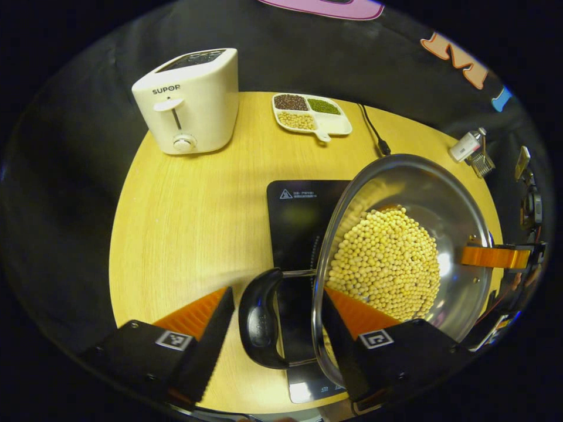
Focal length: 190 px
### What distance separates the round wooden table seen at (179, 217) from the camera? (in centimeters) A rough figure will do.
I'd estimate 22cm.

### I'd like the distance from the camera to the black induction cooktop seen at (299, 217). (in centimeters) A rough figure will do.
It's roughly 20cm from the lens.

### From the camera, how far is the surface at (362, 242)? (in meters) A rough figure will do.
0.18m, roughly.

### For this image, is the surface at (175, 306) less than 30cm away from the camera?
yes

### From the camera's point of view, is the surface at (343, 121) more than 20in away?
no

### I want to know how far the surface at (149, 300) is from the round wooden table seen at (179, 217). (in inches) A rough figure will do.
I get 5in.

